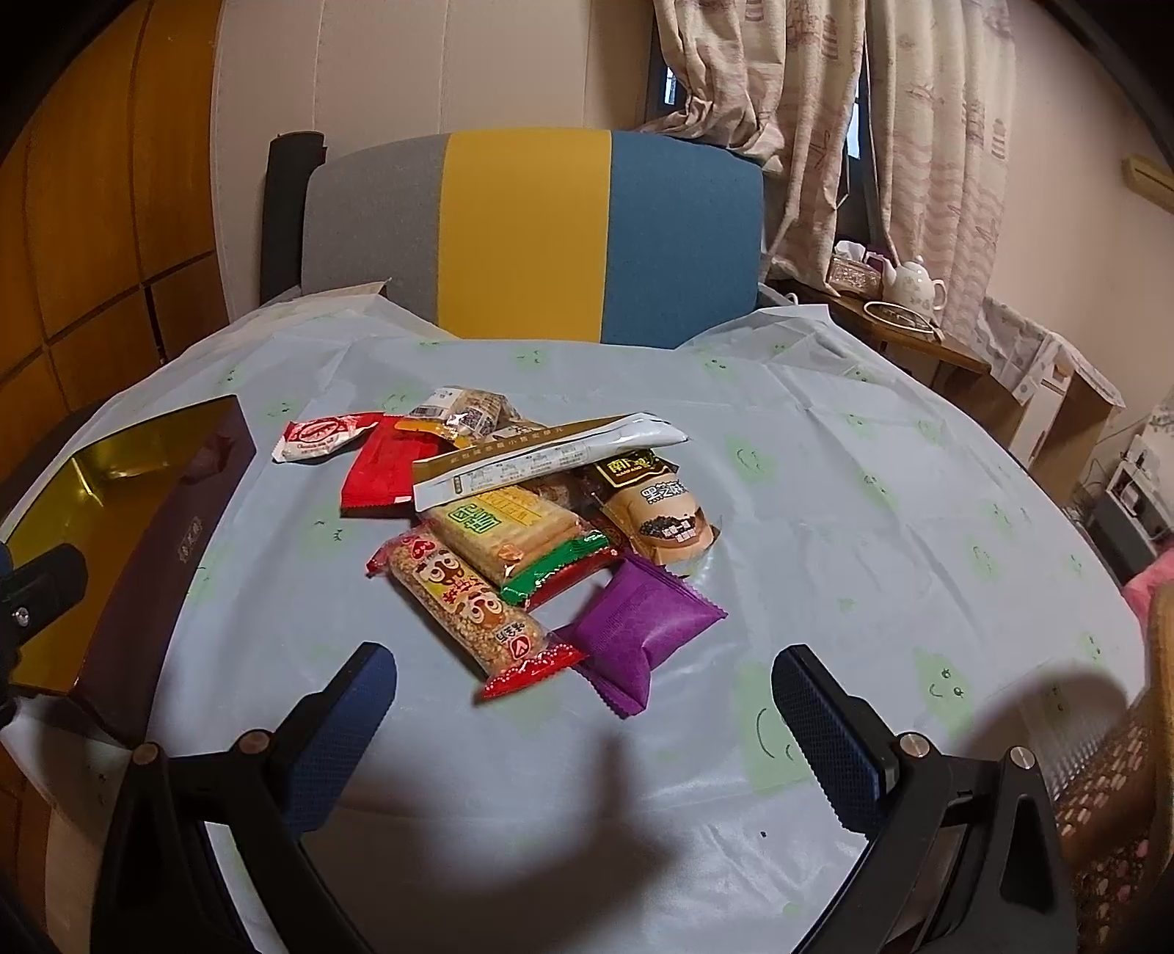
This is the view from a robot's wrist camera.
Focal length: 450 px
(1) How is the sesame bar positioned relative to the camera? Give its x, y, z in inches, where the axes are x right, y down, z forward.
Solution: (-2.0, 1.8, 7.7)
(2) Where is the long white-gold sachet located with respect to the camera? Answer as x, y, z in inches, with axes x right, y down, z forward.
Solution: (-1.0, -1.3, 10.6)
(3) What would the coordinates of the cracker pack be in the camera's reference frame (x right, y down, z forward), in inches?
Solution: (-1.5, 0.5, 8.7)
(4) Give the teapot's coordinates in the camera frame, in inches, with axes x right, y down, z forward.
Solution: (34.5, -23.5, 32.4)
